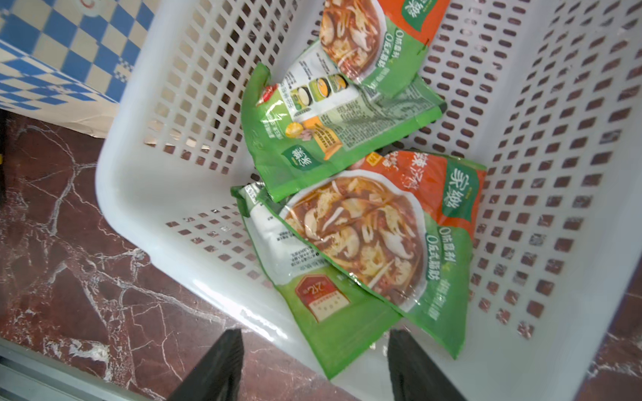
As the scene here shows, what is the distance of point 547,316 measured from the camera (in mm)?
113

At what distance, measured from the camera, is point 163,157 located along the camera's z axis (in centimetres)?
18.0

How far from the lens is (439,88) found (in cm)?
22.0

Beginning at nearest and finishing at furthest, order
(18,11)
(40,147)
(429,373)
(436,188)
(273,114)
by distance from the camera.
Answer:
(429,373) < (18,11) < (436,188) < (273,114) < (40,147)

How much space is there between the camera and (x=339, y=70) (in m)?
0.20

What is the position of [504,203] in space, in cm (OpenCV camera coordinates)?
(11.7, 0.2, 16.5)

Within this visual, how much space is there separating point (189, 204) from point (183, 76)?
8.4 centimetres

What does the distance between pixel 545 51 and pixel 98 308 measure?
46.4 cm

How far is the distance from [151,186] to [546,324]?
8.88 inches

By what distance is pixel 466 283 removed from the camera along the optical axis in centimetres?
15.7

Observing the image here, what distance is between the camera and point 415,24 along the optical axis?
0.677 feet

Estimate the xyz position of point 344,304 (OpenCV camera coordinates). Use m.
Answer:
(0.013, 0.054, 0.141)

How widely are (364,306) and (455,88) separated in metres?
0.19

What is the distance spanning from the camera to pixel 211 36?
17.8 cm

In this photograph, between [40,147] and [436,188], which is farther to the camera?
[40,147]

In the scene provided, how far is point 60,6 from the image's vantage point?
0.12 m

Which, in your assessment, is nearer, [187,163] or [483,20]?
[187,163]

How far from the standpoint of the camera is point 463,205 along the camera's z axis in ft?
0.58

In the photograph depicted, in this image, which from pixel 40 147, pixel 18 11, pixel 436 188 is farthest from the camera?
pixel 40 147

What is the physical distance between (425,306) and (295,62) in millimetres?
194

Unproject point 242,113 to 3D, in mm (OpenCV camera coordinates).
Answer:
(-66, -68, 208)

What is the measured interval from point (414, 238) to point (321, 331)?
0.08 m

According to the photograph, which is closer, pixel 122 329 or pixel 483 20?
pixel 483 20
